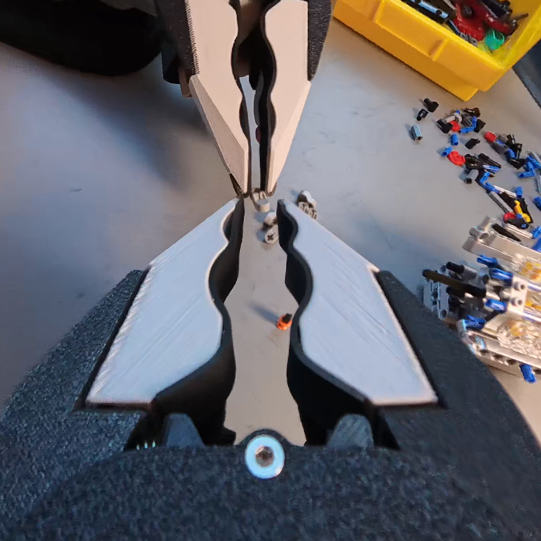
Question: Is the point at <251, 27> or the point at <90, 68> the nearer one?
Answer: The point at <251, 27>.

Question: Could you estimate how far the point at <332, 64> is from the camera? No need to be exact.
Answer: About 13 inches.

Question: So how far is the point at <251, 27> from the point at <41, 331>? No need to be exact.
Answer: About 8 inches.

